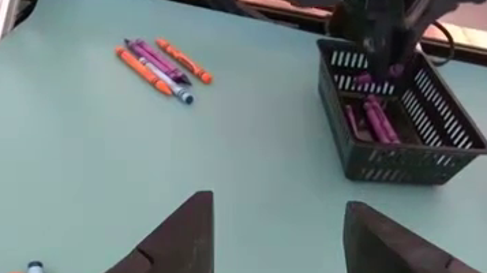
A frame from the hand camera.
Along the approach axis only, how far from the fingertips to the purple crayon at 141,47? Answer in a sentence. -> In the gripper's forward direction, the gap from the tips to the purple crayon at 141,47 measures 14.5 in.
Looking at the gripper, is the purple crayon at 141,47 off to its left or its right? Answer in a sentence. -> The lateral correction needed for the purple crayon at 141,47 is to the left.
